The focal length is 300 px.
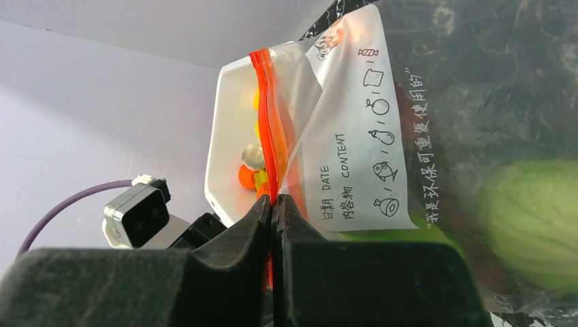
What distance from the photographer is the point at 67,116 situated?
65.2cm

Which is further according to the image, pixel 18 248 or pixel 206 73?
pixel 206 73

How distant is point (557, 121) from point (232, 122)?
2.018 feet

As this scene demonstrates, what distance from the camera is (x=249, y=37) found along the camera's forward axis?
28.11 inches

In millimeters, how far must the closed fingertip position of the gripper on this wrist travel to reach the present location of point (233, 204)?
504

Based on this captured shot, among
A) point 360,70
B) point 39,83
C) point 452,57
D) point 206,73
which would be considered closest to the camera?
point 360,70

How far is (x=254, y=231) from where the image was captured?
96mm

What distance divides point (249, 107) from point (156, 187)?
1.698 ft

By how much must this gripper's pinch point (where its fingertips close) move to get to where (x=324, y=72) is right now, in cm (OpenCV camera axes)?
(2.7, -6.9, 1.3)

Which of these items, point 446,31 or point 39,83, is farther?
point 39,83

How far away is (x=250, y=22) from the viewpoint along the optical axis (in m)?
0.662

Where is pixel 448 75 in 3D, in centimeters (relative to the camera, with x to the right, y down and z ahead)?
(18.5, -10.6, 34.1)

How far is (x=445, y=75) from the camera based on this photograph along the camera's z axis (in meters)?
0.346

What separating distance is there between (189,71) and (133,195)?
2.107 feet

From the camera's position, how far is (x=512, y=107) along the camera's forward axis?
0.280 meters

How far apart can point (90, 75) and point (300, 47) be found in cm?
70.7

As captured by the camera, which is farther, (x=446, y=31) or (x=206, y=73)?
(x=206, y=73)

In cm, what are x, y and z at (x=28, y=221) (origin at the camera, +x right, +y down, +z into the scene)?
(-52.9, 11.2, 59.4)

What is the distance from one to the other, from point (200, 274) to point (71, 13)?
0.794 meters

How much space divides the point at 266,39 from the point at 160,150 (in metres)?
0.381

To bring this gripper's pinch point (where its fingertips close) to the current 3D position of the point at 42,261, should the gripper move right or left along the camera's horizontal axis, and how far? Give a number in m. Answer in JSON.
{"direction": "left", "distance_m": 0.020}

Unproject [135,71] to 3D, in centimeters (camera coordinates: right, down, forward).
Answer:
(-38.4, -23.9, 73.5)

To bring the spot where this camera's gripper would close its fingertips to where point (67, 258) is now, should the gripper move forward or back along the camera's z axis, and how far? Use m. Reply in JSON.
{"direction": "back", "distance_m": 0.116}

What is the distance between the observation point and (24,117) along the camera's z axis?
615mm

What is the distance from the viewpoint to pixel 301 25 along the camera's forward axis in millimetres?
670

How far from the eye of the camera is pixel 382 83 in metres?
0.162

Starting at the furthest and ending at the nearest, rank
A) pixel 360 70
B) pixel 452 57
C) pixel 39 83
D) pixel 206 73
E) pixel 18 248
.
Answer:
pixel 206 73 > pixel 39 83 > pixel 18 248 > pixel 452 57 > pixel 360 70
